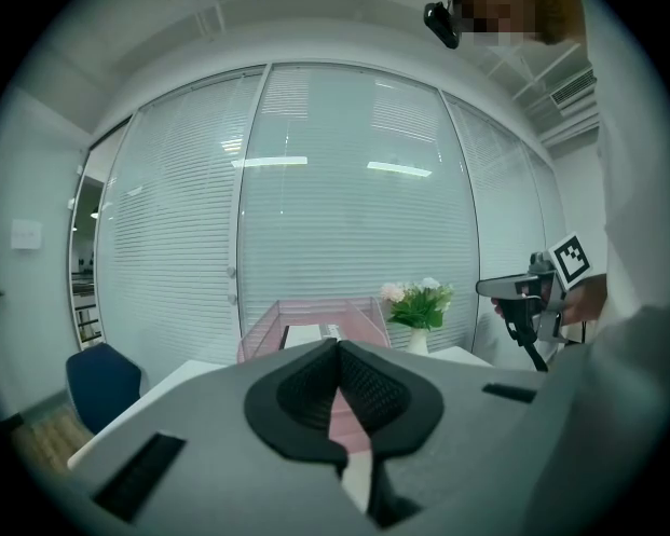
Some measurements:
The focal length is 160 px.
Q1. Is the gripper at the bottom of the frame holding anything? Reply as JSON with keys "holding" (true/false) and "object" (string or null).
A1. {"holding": false, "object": null}

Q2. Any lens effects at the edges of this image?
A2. Yes, fisheye distortion and dark corners

Q3. What's the distance from my viewpoint to the organizer seen at x=317, y=312?
A3. Approximately 53.1cm.

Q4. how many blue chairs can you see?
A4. One

